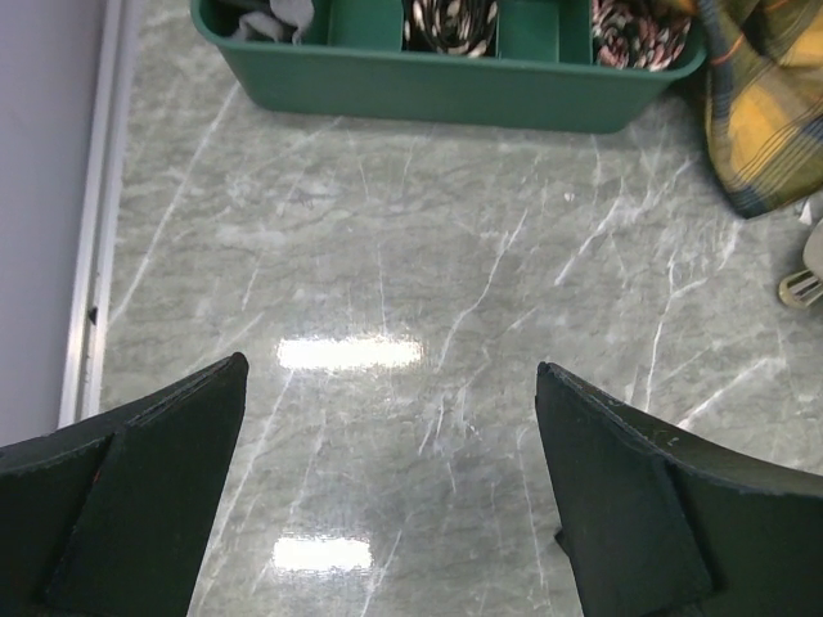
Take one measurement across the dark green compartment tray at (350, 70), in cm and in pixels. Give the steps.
Physical size ~ 27.9 cm
Edge pixels: (212, 43), (691, 73)
Size in the image = sqrt((691 - 212)**2 + (73 - 43)**2) = 480 px
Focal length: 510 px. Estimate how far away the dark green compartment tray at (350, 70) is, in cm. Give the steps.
Depth = focal length * physical size / size in the image = 510 * 27.9 / 480 = 29.6 cm
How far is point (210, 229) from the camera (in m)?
0.354
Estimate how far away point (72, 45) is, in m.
0.385
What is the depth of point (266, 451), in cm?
32.9
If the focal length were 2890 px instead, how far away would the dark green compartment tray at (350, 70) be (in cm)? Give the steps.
Depth = focal length * physical size / size in the image = 2890 * 27.9 / 480 = 168.0 cm
